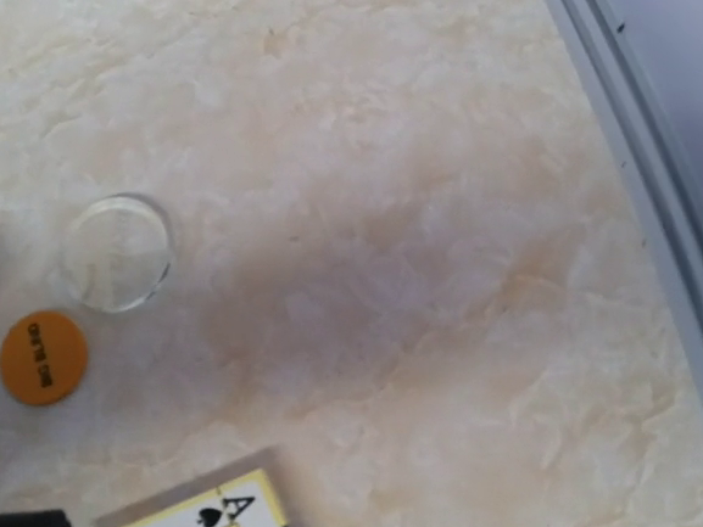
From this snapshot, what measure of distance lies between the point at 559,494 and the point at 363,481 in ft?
0.305

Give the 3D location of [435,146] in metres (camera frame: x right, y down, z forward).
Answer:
(0.047, -0.065, 0.340)

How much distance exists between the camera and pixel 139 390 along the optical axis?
0.293 metres

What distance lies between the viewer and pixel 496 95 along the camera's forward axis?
13.86 inches

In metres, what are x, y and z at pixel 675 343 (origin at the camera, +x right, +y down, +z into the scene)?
(0.168, 0.042, 0.300)

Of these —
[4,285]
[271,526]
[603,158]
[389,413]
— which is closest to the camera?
[271,526]

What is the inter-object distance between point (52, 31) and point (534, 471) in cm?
39.0

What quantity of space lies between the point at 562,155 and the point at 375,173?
0.350 ft

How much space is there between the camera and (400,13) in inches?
14.71

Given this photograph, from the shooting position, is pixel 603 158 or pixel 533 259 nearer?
pixel 533 259

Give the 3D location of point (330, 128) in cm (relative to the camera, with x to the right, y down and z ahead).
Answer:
(-1.2, -7.6, 34.4)

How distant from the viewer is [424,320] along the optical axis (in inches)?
12.02

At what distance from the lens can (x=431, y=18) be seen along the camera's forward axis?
37.2 cm

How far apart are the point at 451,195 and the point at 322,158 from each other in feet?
0.239

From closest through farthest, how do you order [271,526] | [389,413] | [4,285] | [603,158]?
[271,526] → [389,413] → [4,285] → [603,158]

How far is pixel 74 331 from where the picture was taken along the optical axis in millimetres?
300

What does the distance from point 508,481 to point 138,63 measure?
0.315m

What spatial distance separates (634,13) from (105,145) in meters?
0.364

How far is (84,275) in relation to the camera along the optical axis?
1.022ft

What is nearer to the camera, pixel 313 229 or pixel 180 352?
pixel 180 352

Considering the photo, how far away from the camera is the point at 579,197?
1.080 feet

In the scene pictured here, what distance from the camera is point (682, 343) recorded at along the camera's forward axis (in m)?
0.301

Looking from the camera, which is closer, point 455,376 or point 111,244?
point 455,376
